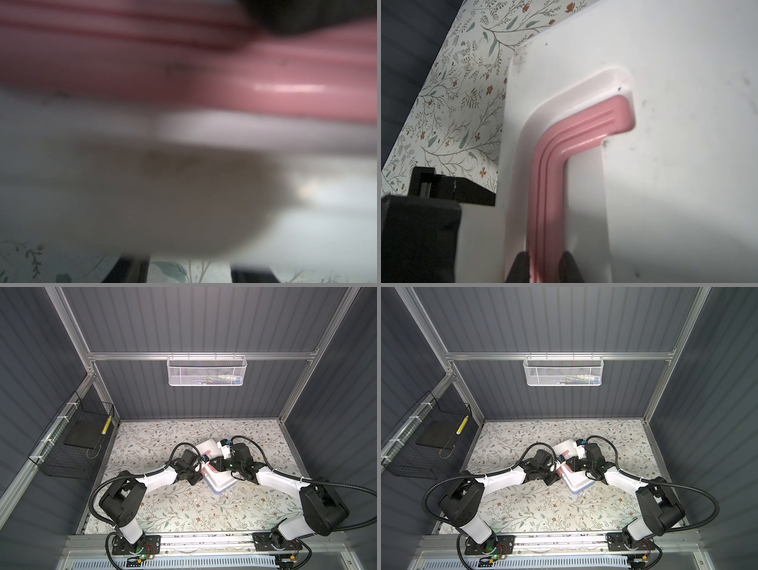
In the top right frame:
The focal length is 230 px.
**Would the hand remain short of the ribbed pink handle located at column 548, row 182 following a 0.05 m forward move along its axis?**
No

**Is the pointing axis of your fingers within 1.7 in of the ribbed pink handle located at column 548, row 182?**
Yes

